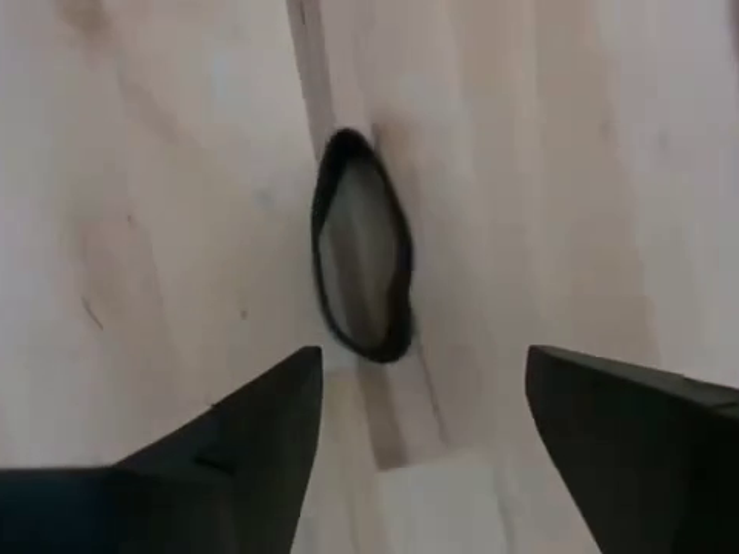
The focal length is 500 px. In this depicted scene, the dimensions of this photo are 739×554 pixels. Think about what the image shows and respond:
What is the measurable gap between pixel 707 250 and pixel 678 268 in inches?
0.45

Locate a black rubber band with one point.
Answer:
(362, 248)

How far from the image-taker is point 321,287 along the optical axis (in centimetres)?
13.4

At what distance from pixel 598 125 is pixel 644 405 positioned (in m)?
0.101

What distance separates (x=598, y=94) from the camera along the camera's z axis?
0.475 feet

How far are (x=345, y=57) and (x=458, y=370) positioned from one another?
9.2cm

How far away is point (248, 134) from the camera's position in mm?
133

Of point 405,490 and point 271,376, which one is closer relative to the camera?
point 271,376

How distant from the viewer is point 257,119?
0.436 feet

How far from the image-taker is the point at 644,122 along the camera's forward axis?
147mm

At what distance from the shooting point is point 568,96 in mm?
144

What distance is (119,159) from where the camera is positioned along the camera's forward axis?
128mm

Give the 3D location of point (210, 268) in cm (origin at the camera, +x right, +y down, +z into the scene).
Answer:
(-4.2, -0.2, 13.1)

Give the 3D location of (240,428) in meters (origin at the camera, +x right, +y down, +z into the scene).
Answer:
(-0.018, 0.021, 0.068)

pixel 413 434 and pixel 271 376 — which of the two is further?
pixel 413 434

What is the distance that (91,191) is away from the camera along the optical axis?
0.127 m

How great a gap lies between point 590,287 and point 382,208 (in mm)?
65

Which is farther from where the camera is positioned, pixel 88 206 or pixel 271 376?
pixel 88 206
